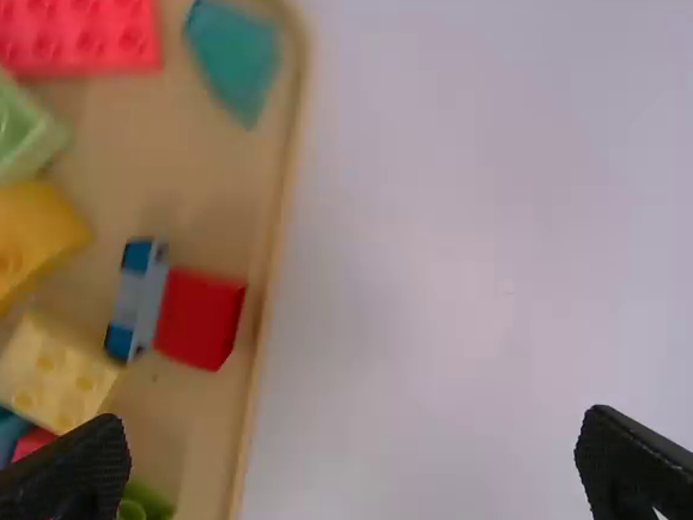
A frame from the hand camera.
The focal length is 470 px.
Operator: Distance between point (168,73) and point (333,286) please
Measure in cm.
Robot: 11.4 cm.
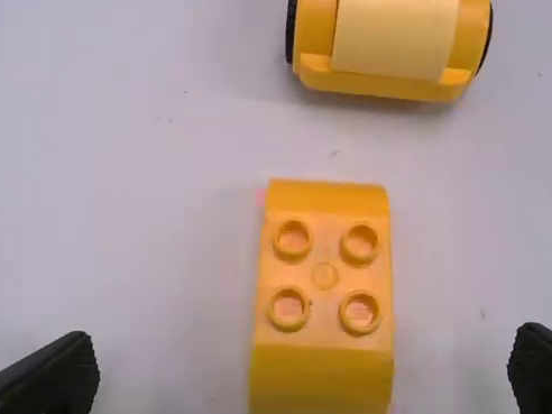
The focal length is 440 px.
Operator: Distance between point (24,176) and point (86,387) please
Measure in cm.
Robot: 7.3 cm.
